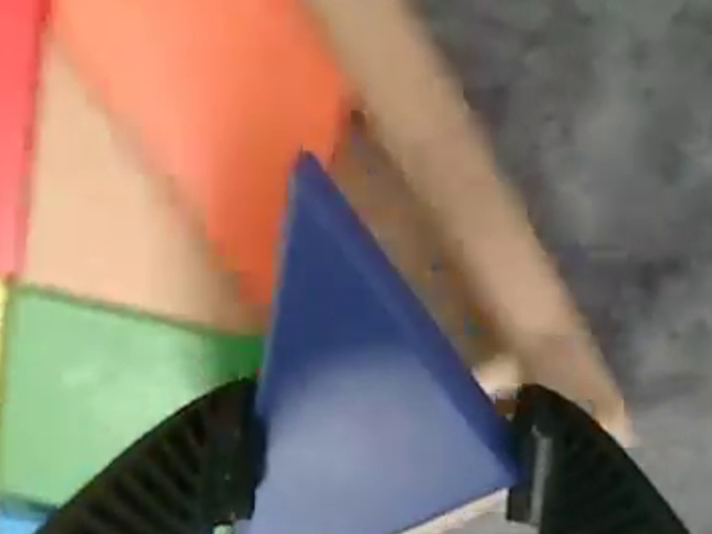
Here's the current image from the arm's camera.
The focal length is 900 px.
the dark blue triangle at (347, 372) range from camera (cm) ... 10.9
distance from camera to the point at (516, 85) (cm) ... 11.5
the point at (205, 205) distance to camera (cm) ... 11.7
